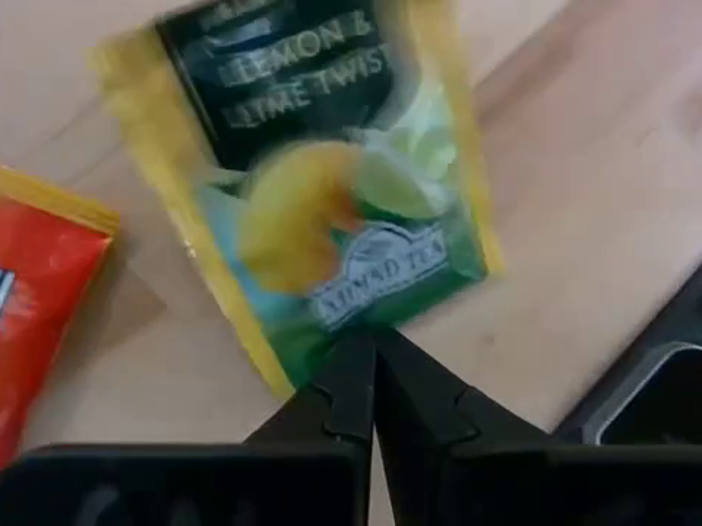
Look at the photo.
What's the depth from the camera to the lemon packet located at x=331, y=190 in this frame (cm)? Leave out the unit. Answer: 9.3
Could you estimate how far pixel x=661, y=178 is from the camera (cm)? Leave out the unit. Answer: 14.1
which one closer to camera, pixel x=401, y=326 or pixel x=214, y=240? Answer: pixel x=214, y=240
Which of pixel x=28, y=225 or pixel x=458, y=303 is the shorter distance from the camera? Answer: pixel x=28, y=225
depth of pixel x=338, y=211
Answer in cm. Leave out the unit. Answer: 9.4
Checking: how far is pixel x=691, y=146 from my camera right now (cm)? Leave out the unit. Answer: 14.4
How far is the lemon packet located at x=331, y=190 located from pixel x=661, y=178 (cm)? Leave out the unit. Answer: 10.7
